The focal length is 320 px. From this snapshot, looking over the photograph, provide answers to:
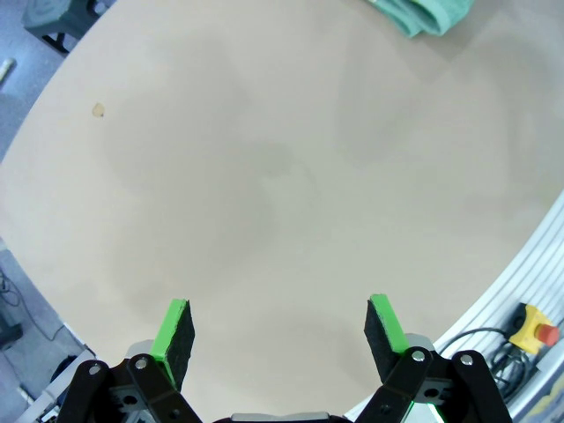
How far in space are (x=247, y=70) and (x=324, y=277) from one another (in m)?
0.239

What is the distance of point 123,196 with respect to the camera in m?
0.335

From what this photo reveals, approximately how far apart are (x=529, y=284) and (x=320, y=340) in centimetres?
46.2

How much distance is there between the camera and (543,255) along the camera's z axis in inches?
18.78

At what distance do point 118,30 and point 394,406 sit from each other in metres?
0.428

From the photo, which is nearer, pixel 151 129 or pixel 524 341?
pixel 151 129

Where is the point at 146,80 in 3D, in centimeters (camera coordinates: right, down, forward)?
(-15.1, -15.3, 31.6)

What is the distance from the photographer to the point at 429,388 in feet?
0.293

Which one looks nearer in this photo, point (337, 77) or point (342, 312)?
point (337, 77)

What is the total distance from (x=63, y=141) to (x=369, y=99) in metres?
0.367

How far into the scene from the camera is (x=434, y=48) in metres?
0.306

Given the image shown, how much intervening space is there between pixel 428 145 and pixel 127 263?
0.370m

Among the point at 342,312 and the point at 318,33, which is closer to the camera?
the point at 318,33

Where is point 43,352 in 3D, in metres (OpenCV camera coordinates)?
(-1.345, 0.771, 1.336)

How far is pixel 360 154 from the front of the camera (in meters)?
0.325

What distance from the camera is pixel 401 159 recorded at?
325mm

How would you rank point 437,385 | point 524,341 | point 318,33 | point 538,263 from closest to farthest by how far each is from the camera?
point 437,385, point 318,33, point 524,341, point 538,263

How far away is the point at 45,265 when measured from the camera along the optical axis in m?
0.349

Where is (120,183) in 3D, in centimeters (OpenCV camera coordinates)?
(-18.3, -3.8, 33.3)

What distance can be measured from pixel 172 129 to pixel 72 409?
0.995ft

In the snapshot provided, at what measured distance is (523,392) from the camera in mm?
478

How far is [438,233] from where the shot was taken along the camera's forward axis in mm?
336

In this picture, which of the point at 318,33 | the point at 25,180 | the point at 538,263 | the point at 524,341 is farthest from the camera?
the point at 538,263
